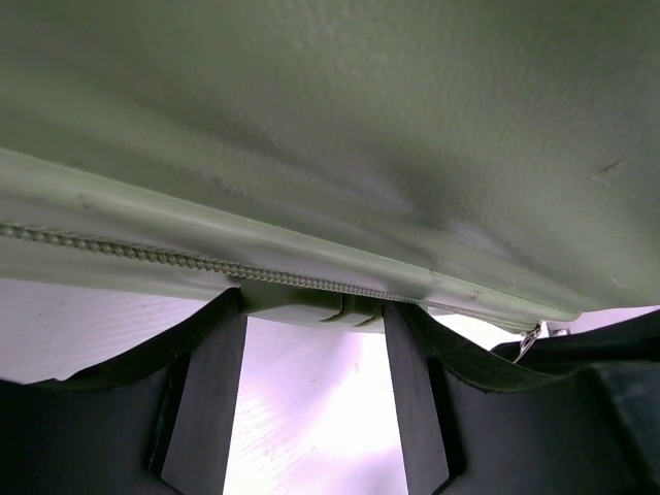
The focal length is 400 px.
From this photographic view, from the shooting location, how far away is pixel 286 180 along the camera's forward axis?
7.9 centimetres

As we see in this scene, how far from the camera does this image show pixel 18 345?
5.82 inches

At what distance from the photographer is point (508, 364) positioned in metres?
0.080

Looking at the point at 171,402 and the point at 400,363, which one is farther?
the point at 400,363

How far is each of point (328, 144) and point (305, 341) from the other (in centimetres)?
19.6

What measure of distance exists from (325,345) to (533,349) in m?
0.124

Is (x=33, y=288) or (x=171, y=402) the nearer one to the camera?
(x=171, y=402)

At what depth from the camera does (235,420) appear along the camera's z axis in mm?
207

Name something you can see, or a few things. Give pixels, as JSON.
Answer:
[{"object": "small green block", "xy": [309, 307]}]

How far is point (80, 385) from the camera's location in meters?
0.062

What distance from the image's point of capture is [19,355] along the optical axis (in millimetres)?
147

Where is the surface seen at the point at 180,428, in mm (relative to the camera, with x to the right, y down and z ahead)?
(-32, 36, 83)

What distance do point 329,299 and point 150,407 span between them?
73 mm

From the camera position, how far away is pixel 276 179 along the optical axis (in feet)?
0.259

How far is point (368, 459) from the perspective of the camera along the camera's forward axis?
0.274 metres

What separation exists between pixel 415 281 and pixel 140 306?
0.429 feet

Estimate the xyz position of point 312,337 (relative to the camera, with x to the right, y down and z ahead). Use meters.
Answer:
(-0.013, 0.054, 0.258)
